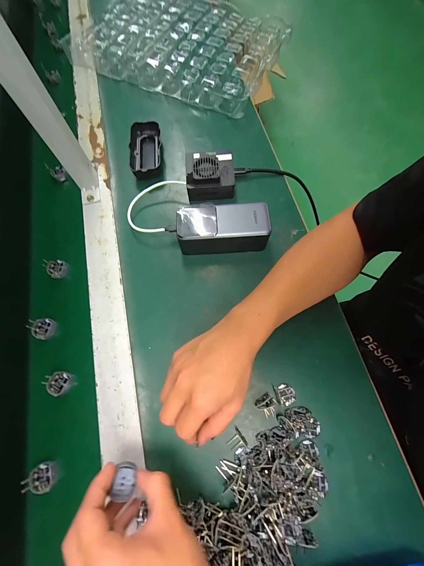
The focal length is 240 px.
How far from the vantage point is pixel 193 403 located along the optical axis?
0.220 metres

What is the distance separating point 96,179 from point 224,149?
9.20 inches

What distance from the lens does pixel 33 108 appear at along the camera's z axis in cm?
28.1

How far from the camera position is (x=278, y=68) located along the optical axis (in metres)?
1.061

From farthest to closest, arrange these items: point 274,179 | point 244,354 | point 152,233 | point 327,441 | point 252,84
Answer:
1. point 252,84
2. point 274,179
3. point 152,233
4. point 327,441
5. point 244,354

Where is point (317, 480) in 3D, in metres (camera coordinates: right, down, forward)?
(0.120, 0.224, 0.275)

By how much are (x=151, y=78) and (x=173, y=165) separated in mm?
199

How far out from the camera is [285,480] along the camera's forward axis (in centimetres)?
26.6

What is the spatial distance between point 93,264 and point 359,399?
41.6 centimetres

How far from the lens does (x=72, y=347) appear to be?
1.170ft

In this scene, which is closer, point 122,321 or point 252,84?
point 122,321

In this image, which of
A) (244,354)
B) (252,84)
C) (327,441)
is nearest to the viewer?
(244,354)

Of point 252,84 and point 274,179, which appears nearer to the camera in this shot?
point 274,179

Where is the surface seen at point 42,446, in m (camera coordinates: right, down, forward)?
(-0.213, 0.205, 0.302)

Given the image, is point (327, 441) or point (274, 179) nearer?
point (327, 441)

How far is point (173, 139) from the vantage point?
1.468 ft

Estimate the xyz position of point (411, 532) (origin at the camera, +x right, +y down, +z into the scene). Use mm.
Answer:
(210, 262, 254)

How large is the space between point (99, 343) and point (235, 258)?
0.742 ft

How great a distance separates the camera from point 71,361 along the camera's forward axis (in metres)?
0.349

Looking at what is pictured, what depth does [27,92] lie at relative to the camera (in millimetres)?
266

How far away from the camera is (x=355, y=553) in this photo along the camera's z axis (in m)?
0.256

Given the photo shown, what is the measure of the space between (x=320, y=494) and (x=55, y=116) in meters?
0.548

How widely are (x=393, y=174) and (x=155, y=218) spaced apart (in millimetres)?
1937
